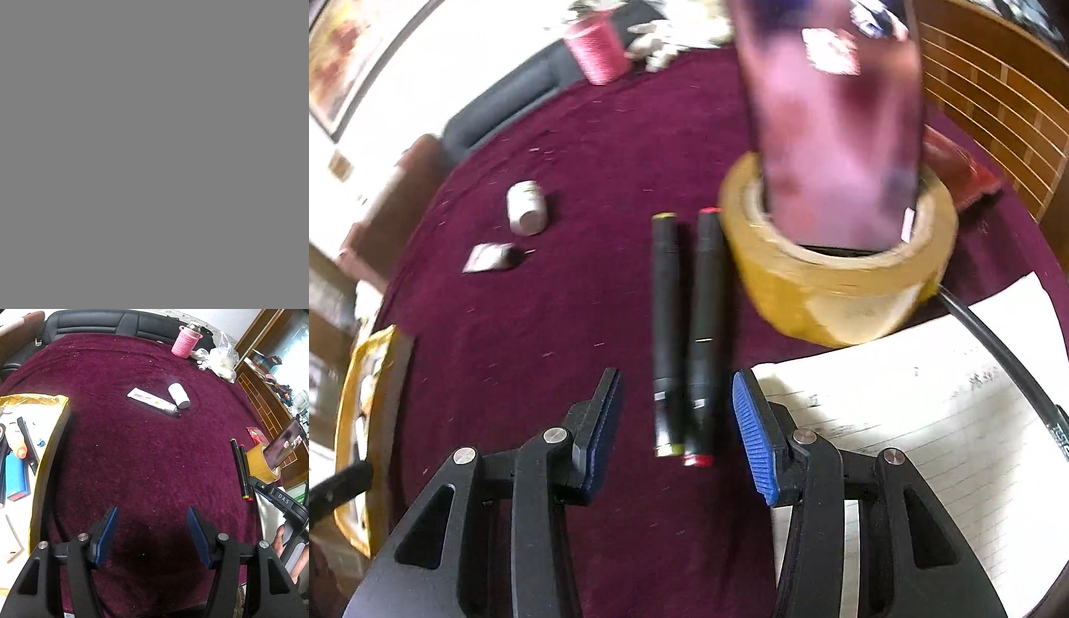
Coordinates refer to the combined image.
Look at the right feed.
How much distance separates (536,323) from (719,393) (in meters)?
0.145

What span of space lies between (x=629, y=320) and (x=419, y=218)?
66.77 inches

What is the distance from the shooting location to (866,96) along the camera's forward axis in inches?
3.04

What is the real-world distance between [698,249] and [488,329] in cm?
19.0

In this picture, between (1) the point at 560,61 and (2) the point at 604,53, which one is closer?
(2) the point at 604,53

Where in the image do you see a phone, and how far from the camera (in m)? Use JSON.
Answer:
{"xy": [827, 103], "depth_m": 0.085}

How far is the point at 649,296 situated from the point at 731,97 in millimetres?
233

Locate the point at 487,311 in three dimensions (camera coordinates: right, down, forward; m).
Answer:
(-0.180, 0.003, 0.237)

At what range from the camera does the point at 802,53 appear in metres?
0.074

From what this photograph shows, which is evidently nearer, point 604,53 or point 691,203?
point 691,203

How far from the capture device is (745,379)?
10.9 cm

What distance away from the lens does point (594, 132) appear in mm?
329

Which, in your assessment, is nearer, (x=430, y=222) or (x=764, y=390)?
(x=764, y=390)

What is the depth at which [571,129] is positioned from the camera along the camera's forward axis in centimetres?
36.7

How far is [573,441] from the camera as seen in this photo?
0.248 feet

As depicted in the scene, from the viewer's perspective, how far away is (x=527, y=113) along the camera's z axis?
54.3 cm

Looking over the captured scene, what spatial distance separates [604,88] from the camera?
0.418m

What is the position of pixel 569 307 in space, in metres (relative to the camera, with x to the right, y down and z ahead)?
(-0.081, 0.000, 0.201)
